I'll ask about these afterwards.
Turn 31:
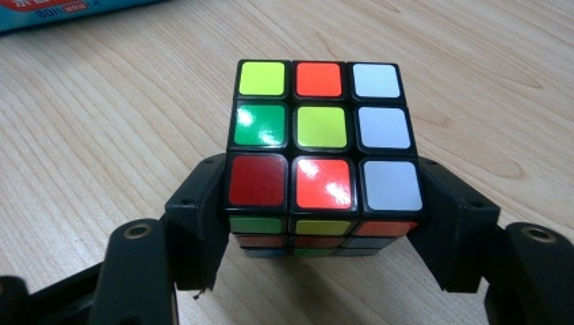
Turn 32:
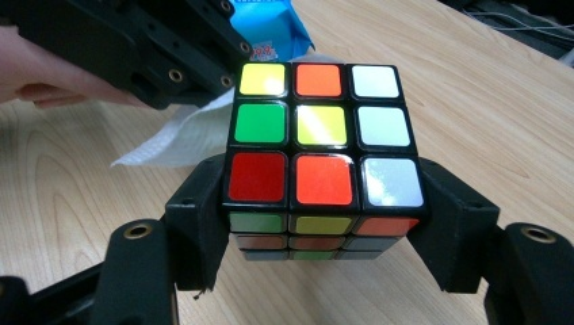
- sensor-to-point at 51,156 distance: 212 mm.
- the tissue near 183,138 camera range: 125 mm.
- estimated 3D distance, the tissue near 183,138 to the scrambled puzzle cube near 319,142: 71 mm.
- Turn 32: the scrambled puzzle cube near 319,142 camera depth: 77 mm.
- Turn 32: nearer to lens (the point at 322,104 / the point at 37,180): The point at 322,104.
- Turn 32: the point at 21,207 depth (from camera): 188 mm.
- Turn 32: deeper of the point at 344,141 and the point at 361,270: The point at 361,270.
